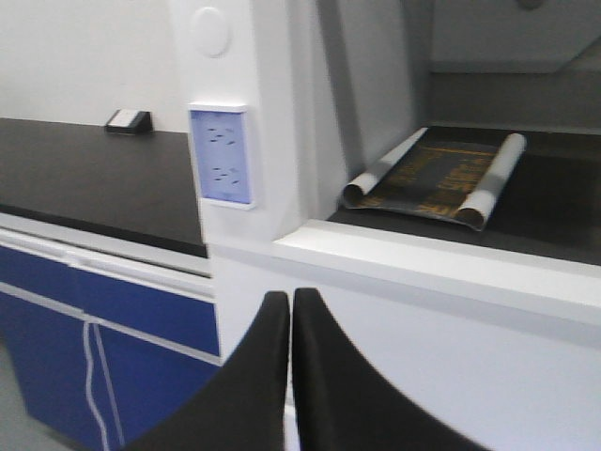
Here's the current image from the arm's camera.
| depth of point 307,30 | 51.6 centimetres |
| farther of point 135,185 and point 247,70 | point 135,185 |
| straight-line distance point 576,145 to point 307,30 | 71.1 centimetres |
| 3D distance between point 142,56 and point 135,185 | 55.3 centimetres |
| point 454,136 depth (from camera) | 107.2 centimetres |
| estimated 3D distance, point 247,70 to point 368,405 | 44.1 centimetres |
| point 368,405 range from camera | 6.8 centimetres |
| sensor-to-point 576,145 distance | 94.6 centimetres |
